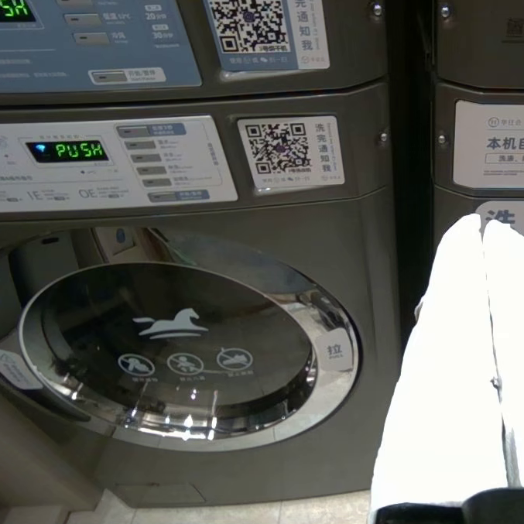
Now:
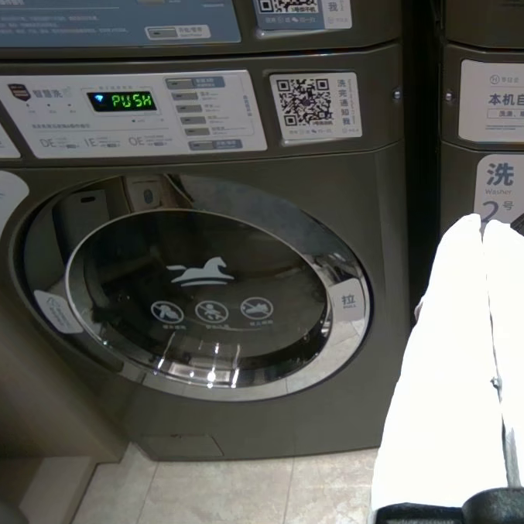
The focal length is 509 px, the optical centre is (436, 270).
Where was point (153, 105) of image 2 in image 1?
[104, 155]
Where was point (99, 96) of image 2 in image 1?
[40, 146]
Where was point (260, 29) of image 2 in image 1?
[224, 70]
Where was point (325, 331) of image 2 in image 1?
[310, 380]
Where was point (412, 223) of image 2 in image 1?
[403, 268]
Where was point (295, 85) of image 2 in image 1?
[267, 130]
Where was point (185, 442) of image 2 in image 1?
[163, 489]
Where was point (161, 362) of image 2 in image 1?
[133, 412]
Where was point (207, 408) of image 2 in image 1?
[185, 458]
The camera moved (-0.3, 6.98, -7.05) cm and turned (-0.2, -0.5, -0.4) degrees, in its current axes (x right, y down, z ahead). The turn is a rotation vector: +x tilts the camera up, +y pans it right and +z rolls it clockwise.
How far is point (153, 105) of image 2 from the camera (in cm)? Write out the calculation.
Same point in image 1: (104, 155)
Lens distortion: small
Without the rotation = (104, 155) rotated by (0.2, 0.5, 0.4) degrees = (111, 151)
Parallax in y = 151 - 105 = 46 px
Pixels from centre = 151 - 270 = -119 px
Depth = (focal length × move down - pixels from centre × move ahead) / parallax = (509 × 6.98 - (-119) × (-7.05)) / 46 = (3552.82 - 838.95) / 46 = 2713.87 / 46 = 59.0 cm
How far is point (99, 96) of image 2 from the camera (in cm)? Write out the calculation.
Same point in image 1: (40, 146)
Lens distortion: too large to triangulate
Depth by eye ≈ 56.7 cm
